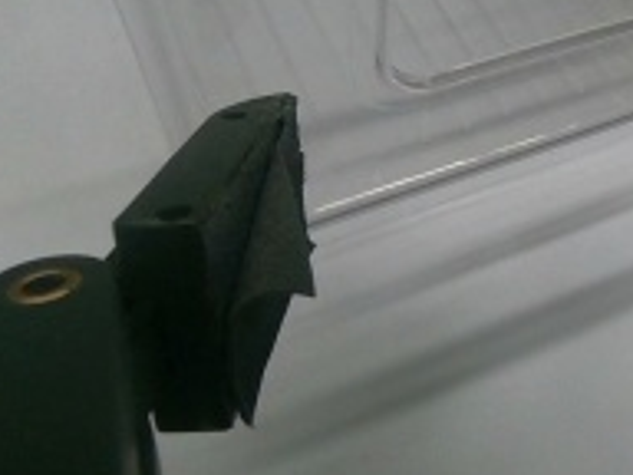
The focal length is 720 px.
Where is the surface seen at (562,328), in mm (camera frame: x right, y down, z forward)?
(51, 19, 142)

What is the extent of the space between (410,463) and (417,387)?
0.014 m

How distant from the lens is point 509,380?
0.138 m

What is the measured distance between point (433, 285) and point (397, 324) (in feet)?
0.038

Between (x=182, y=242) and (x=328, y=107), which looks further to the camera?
(x=328, y=107)

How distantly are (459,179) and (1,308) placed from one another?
0.104m

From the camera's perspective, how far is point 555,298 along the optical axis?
14.6 cm

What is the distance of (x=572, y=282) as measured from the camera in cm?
14.7

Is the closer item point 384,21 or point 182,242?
point 182,242

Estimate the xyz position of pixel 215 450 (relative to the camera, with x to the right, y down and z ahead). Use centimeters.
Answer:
(-1.7, 3.8, 13.7)

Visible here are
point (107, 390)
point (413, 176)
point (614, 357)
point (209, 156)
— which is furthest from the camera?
point (413, 176)

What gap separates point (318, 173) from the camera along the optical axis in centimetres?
16.2

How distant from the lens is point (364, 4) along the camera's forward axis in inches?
7.30

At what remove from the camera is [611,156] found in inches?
6.34

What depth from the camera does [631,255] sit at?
14.9 centimetres

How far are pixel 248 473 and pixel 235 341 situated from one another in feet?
0.187

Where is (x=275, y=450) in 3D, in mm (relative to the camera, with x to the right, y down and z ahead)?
(-7, 38, 136)

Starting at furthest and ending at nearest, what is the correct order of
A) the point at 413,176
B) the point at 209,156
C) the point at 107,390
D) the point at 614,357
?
1. the point at 413,176
2. the point at 614,357
3. the point at 209,156
4. the point at 107,390

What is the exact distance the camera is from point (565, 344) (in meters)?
0.141

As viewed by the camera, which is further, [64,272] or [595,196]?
[595,196]

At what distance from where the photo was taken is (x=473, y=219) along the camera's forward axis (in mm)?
155

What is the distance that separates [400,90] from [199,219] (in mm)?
104

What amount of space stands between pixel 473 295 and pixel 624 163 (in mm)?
52
